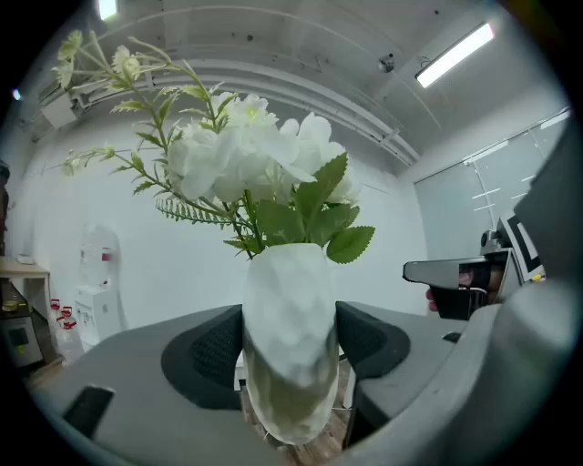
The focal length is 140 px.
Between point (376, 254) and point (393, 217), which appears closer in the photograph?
point (376, 254)

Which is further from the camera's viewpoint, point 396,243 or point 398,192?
point 398,192

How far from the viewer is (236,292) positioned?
105.1 cm

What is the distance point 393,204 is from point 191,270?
2.991 m

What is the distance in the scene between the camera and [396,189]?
229.7cm

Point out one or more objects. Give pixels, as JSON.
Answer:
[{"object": "vase", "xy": [287, 332]}, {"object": "flowers", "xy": [260, 156]}]

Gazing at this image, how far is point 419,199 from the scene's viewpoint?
203.2 cm

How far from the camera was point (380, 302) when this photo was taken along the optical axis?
5.132 ft

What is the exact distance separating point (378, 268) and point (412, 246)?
47.31 inches

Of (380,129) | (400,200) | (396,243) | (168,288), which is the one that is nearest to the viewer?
(168,288)

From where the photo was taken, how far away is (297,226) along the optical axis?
115 mm

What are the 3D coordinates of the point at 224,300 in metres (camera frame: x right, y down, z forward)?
(-0.563, 0.564, 1.004)

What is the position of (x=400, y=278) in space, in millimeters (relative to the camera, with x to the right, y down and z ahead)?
(1722, 725, 1812)

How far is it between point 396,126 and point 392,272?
2286mm

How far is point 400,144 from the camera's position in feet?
5.634

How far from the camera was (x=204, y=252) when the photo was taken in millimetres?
1041

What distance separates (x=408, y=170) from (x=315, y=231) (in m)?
3.386

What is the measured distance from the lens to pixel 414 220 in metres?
2.165
